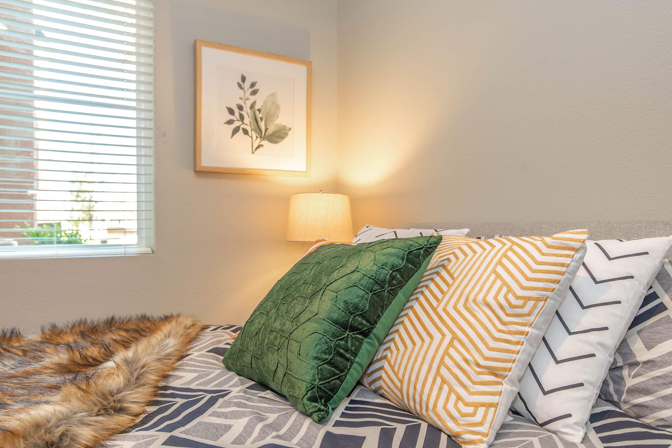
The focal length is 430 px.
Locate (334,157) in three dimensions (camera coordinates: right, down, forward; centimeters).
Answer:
(-1, -44, 280)

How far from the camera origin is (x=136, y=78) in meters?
2.27

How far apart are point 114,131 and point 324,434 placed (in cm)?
203

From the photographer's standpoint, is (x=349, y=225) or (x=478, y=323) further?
(x=349, y=225)

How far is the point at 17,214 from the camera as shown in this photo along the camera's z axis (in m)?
2.04

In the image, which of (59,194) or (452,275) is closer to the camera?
(452,275)

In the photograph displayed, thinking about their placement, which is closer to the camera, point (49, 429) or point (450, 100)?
point (49, 429)

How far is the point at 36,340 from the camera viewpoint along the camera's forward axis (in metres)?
1.32

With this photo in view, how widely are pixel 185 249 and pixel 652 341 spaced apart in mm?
2086

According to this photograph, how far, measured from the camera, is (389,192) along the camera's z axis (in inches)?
89.5

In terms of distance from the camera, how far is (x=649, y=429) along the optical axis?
0.79 metres

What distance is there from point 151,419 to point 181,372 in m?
0.28

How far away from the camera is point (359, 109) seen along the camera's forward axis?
256cm

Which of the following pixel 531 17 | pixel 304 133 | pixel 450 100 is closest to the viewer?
pixel 531 17

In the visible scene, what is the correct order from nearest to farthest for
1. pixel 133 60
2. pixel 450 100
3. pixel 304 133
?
pixel 450 100 → pixel 133 60 → pixel 304 133

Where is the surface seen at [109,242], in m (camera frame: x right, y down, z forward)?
(-1.21, 0.10, 2.24)

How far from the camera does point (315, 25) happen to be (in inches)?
107

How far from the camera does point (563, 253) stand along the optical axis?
0.84 m

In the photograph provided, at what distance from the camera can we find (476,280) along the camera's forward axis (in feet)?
2.99

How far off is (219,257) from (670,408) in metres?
2.09

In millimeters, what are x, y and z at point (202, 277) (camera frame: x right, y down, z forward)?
(-758, 303, 2405)

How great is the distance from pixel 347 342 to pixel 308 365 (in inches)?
3.7

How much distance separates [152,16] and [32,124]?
82 cm
